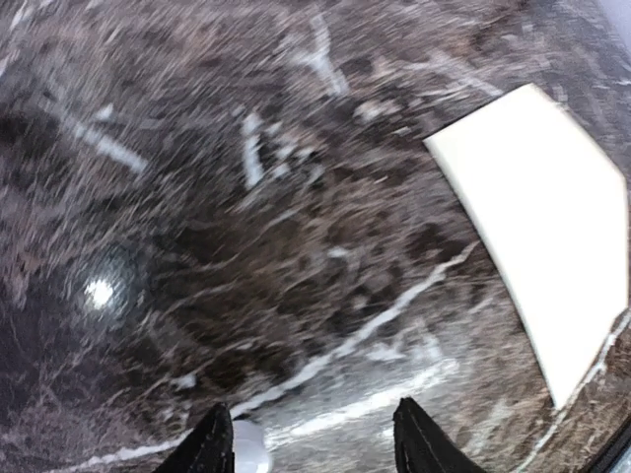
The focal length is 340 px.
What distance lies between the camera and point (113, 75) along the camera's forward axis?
0.489 ft

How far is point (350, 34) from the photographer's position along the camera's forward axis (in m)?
0.186

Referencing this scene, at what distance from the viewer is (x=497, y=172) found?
19.3cm

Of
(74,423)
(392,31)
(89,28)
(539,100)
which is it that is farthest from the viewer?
(539,100)

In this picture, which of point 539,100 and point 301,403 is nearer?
point 301,403

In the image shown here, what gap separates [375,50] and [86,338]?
227 millimetres

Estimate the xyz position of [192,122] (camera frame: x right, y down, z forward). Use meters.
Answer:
(-0.057, -0.057, 0.156)

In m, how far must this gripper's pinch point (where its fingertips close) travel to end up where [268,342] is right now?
0.060

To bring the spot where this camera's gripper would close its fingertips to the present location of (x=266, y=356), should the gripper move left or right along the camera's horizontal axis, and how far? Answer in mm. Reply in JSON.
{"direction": "left", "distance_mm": 21}

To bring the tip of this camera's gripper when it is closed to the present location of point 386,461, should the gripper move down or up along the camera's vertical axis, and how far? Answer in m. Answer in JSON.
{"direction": "down", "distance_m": 0.067}

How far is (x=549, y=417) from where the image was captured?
18.2 cm

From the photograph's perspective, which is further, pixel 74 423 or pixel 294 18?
pixel 294 18

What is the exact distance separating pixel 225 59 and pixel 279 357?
15.7 cm

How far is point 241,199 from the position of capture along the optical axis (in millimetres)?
156

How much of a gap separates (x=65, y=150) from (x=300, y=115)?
125 mm

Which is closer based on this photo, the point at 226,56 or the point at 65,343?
the point at 65,343

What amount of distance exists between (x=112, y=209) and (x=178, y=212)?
0.033m

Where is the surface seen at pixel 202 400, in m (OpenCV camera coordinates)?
(-0.048, 0.074, 0.138)

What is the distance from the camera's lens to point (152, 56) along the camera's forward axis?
6.12 inches

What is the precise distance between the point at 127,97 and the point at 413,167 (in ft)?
0.525

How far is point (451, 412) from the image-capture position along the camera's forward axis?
164 mm

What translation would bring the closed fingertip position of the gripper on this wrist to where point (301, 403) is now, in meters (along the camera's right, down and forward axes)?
(-0.005, 0.024, 0.055)

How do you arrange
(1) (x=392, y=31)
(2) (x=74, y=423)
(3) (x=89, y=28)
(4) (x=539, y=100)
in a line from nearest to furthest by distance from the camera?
(2) (x=74, y=423) < (3) (x=89, y=28) < (1) (x=392, y=31) < (4) (x=539, y=100)

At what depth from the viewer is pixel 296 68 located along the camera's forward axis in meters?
0.173

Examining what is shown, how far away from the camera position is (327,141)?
170 millimetres

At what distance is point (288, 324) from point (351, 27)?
0.600 ft

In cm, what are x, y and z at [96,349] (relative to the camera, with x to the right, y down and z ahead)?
(-9.7, 5.1, 12.9)
